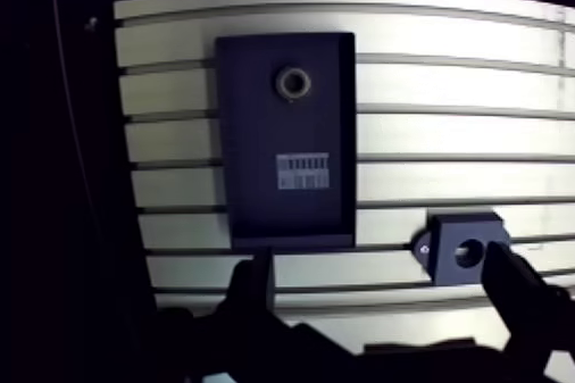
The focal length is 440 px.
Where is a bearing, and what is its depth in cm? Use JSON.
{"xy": [297, 83], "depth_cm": 39.8}
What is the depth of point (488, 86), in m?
0.41
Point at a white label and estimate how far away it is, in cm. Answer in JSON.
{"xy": [303, 171], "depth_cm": 43.0}
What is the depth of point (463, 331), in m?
0.51
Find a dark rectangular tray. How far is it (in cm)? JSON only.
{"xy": [278, 135], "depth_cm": 41.8}
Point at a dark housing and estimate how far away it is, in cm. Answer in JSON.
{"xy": [446, 231], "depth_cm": 43.6}
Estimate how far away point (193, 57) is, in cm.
39.6
